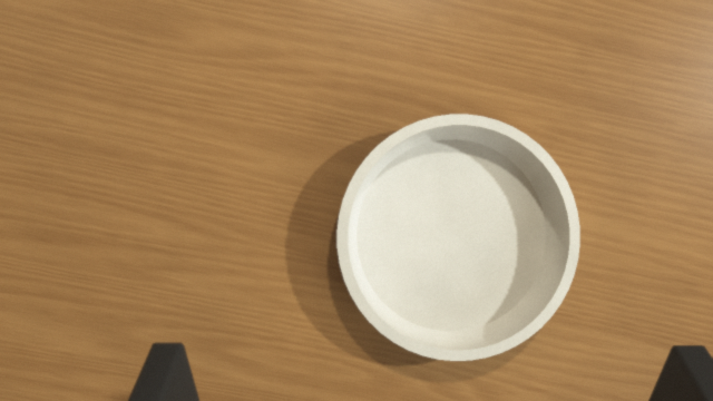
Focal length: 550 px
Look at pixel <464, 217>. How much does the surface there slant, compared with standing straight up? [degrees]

~90 degrees

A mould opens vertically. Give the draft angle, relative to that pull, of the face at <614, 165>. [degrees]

~90 degrees

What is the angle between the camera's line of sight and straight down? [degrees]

~4 degrees

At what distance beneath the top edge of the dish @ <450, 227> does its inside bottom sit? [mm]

~12 mm

